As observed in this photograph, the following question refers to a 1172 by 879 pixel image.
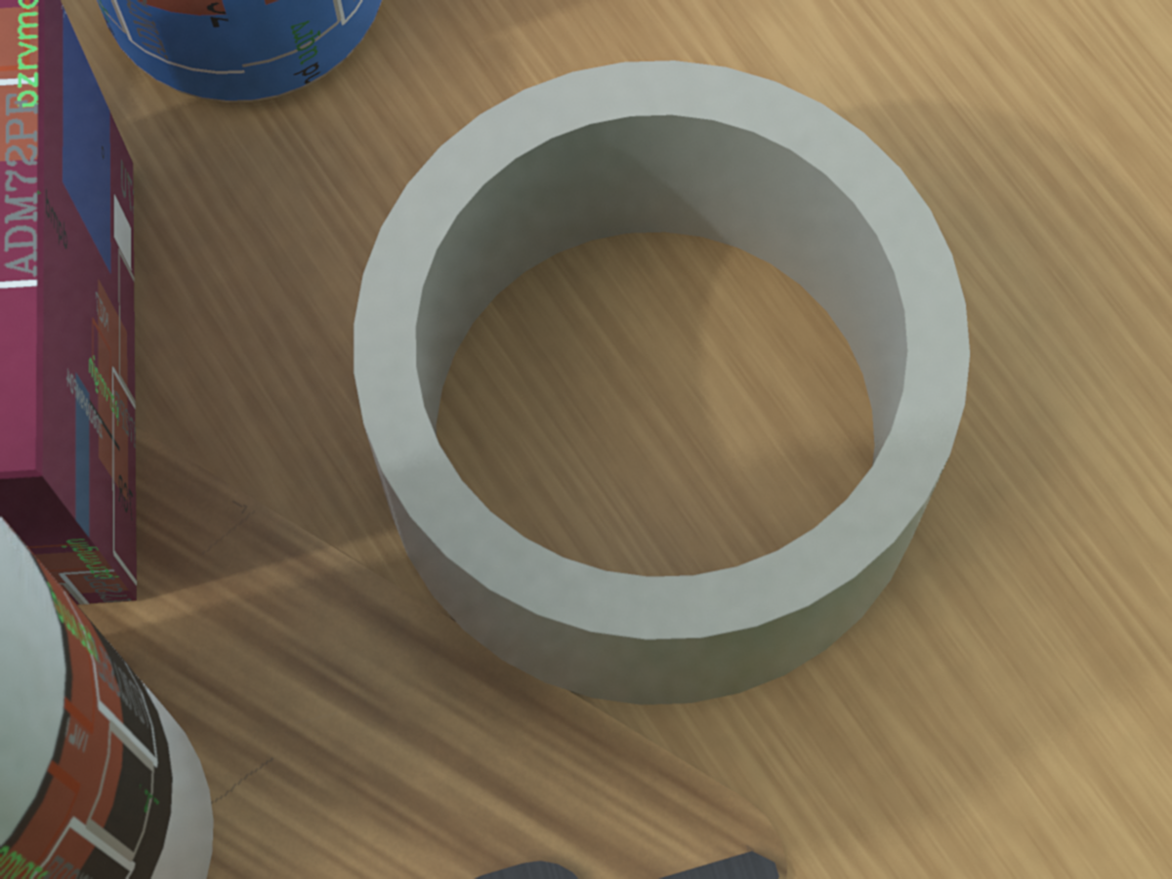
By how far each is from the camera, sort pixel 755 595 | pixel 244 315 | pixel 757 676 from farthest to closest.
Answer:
1. pixel 244 315
2. pixel 757 676
3. pixel 755 595

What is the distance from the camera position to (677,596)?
1.183 ft

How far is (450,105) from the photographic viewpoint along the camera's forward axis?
1.440 ft

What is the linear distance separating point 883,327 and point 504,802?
0.328 ft

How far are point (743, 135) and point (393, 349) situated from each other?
0.217 feet

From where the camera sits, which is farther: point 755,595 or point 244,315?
point 244,315

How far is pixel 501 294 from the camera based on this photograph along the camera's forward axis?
0.428m

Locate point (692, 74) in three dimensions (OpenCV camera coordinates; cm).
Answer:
(1.7, -5.8, 38.7)

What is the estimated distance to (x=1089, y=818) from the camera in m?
0.398

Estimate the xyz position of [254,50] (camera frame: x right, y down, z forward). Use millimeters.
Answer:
(-57, -67, 417)

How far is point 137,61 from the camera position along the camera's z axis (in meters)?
0.434

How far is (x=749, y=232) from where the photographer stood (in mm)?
421

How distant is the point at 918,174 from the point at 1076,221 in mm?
29

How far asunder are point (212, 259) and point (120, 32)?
1.69 inches

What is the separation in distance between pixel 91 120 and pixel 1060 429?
172 mm

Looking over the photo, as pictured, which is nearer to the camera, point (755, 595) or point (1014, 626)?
point (755, 595)

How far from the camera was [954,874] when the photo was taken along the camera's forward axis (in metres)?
0.396

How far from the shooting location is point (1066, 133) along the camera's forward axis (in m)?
0.436

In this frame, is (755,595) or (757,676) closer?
(755,595)

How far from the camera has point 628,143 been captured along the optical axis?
0.394 metres

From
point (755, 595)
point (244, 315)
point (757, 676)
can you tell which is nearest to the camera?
point (755, 595)

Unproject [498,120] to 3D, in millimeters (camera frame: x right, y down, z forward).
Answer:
(-14, -51, 385)

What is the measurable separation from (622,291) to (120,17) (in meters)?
0.099
